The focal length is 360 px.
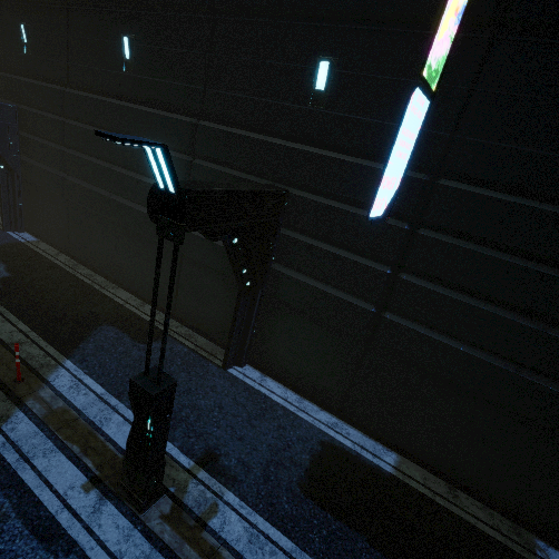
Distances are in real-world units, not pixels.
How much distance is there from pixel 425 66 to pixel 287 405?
7.38 meters

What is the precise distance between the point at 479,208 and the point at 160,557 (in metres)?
7.75

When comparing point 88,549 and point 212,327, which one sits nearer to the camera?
point 88,549

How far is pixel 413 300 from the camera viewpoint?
24.5 feet

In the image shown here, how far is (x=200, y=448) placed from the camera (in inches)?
275

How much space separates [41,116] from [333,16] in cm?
1099

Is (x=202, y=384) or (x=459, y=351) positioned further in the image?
(x=202, y=384)

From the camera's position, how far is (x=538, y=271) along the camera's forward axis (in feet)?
21.0

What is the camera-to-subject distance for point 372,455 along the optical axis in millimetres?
8048

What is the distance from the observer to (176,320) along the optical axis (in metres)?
11.3

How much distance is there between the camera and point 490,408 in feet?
24.1

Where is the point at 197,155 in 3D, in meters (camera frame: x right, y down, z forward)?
(-2.22, -3.29, 9.60)

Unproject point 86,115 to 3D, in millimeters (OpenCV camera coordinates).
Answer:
(-6250, -5258, 11396)

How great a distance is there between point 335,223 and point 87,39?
389 inches

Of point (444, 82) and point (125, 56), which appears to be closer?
point (444, 82)

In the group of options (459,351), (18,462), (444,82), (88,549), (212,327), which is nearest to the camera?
(88,549)

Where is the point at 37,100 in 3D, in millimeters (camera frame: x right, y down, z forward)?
(-8688, -6358, 12565)

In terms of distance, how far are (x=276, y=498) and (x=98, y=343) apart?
6064 mm

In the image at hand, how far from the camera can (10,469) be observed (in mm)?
5560

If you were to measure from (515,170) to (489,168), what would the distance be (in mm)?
381

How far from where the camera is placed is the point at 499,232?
21.5 feet

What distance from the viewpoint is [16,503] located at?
5103mm

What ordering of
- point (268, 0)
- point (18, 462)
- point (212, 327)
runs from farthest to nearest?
point (212, 327) > point (268, 0) > point (18, 462)
